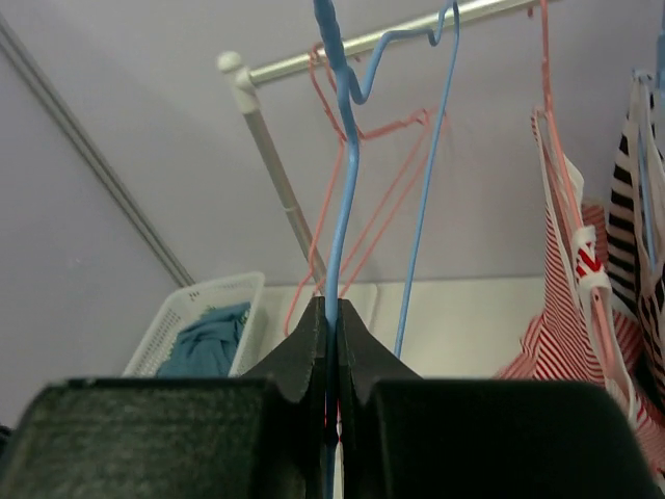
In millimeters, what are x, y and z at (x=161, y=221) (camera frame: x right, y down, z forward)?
(-432, -79, 1001)

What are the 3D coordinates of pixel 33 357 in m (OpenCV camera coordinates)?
(-0.594, 0.202, 0.788)

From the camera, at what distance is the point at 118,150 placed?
88.0cm

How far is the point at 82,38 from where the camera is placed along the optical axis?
0.722 m

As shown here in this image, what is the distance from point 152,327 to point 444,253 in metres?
0.643

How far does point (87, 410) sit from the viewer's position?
1.26 inches

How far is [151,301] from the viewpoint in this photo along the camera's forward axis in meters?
1.039

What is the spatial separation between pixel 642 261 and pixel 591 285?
0.696 feet

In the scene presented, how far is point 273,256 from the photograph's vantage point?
0.959m

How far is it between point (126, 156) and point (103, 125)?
0.075 metres

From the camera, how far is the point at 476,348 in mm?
691

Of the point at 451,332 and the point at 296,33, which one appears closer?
the point at 296,33

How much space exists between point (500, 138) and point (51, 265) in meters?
0.883

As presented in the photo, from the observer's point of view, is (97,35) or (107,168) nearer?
(97,35)

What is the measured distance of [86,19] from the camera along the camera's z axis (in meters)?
0.695

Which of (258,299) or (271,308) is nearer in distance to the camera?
(258,299)

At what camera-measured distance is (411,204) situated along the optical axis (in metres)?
0.748

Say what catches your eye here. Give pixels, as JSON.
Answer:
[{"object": "bare blue hanger", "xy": [348, 177]}]
